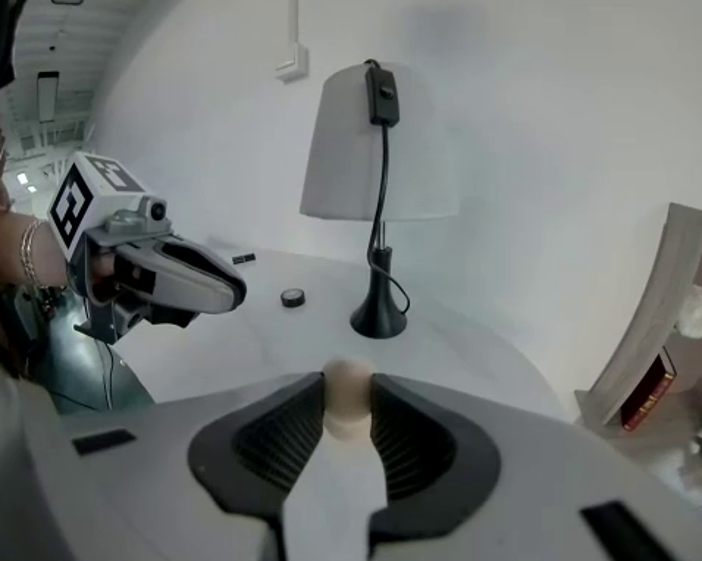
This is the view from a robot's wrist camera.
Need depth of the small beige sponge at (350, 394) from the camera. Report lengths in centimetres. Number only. 10.9
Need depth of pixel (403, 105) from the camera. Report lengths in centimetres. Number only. 17.3
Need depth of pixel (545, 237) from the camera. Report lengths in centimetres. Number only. 41.4
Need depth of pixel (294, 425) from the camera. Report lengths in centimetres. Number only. 8.3
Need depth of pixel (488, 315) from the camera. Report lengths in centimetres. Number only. 54.8
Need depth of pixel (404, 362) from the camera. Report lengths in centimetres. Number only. 31.3
